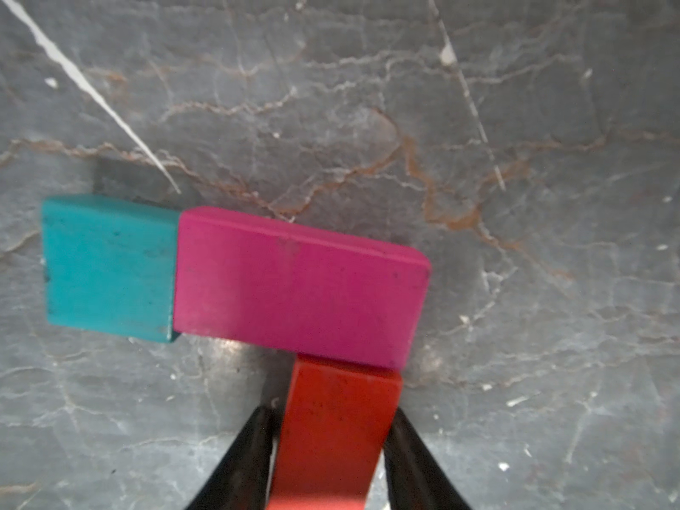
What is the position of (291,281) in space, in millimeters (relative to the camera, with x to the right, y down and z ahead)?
(-12, 6, 68)

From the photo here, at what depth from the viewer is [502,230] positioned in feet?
0.272

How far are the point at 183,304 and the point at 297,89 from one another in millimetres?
57

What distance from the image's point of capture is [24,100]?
0.070 metres

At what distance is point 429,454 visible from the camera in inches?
2.84

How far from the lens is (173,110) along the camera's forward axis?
72mm

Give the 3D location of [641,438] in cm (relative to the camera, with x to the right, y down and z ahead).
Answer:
(10.7, 6.1, 10.4)

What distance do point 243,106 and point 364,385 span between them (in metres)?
0.074

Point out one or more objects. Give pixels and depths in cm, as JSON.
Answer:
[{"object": "red block", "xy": [336, 424], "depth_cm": 7.7}, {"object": "magenta block", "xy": [297, 286], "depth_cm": 6.9}]

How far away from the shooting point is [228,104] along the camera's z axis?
2.83 inches

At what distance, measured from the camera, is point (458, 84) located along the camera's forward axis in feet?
0.241

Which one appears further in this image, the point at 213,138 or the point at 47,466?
the point at 47,466

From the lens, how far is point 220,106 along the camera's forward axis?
7.2cm

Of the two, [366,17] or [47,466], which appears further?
[47,466]

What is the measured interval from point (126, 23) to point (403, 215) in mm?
81

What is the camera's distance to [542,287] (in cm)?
8.8

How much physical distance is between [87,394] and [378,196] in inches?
4.27
